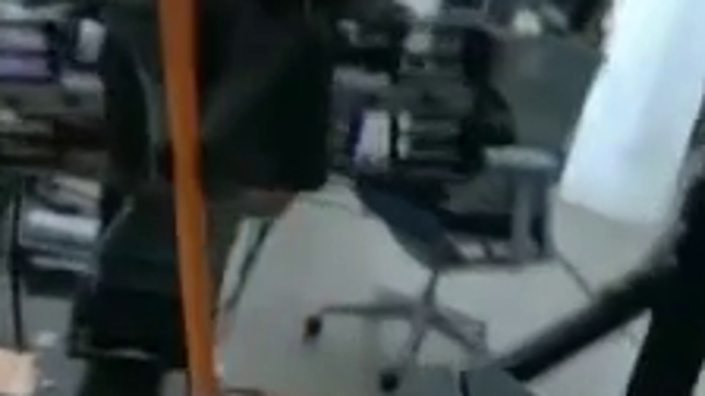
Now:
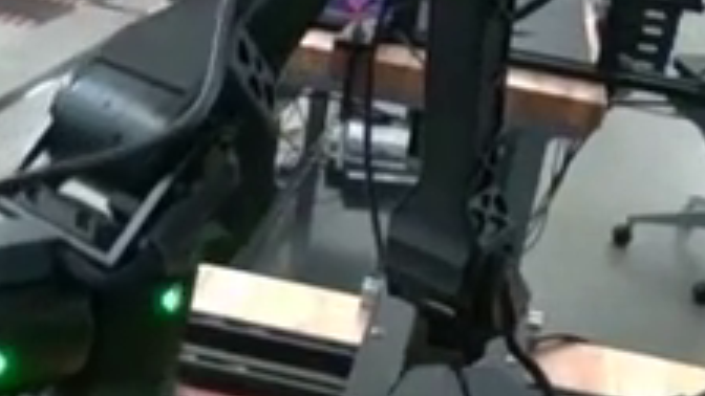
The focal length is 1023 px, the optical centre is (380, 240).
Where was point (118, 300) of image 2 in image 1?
moved
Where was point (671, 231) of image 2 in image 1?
[360, 321]
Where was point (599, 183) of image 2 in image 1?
[293, 276]
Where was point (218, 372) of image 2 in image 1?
out of view
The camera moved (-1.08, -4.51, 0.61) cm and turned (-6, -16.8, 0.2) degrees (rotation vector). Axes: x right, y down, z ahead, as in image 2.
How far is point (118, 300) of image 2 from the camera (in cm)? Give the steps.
In image 1: it moved, so can't triangulate
Depth ≈ 38.2 cm
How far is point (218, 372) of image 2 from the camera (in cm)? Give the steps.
In image 1: out of view, so can't triangulate
Depth ≈ 72.8 cm
